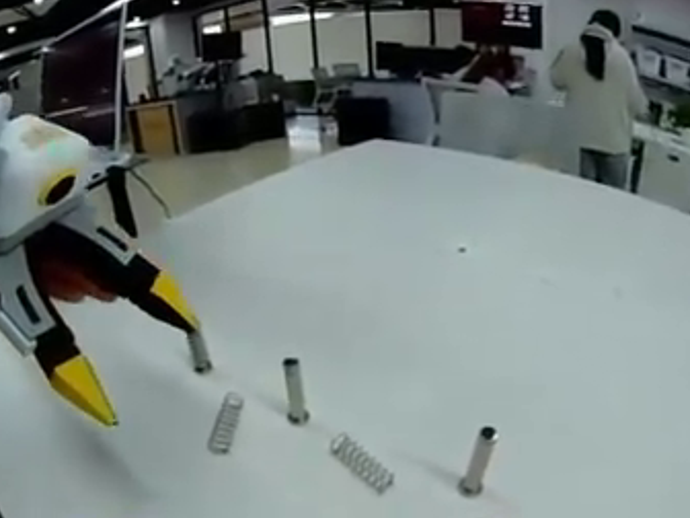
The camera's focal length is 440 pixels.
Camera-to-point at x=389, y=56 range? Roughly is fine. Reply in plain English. From the look of it, the point at x=389, y=56 is 194in from the camera.
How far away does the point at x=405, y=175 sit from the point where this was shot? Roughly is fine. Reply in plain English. The point at x=405, y=175 is at a depth of 36in.
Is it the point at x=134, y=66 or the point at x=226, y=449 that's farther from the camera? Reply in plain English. Comparing how far the point at x=134, y=66 and the point at x=226, y=449 are from the camera, the farther is the point at x=134, y=66.
